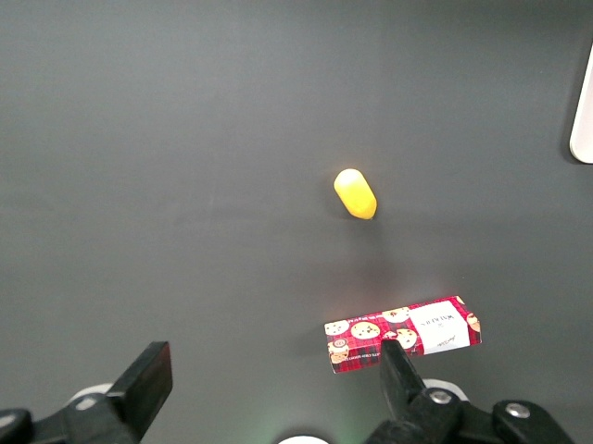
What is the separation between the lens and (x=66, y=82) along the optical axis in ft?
1.77

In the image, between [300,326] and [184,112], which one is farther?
[300,326]

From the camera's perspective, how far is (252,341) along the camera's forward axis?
64.5 cm

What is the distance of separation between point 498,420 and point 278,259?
0.53m

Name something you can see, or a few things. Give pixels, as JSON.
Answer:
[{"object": "box", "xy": [403, 335]}]

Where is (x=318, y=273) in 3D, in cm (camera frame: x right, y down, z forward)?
(3.3, 7.9, 61.4)

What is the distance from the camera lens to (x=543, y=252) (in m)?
0.61

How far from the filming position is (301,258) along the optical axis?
1.996 ft

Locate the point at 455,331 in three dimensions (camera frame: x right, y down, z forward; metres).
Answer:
(0.241, 0.162, 0.551)

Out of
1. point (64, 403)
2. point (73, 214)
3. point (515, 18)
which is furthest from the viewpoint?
point (64, 403)

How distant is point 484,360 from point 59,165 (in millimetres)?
805

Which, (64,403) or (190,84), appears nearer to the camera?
(190,84)

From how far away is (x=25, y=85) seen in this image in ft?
1.78

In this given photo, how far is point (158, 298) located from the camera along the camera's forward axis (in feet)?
2.05

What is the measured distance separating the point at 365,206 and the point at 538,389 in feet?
1.65

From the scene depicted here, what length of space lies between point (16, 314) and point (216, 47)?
0.57 m

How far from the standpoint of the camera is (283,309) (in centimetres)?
63.0

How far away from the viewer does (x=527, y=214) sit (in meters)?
0.59
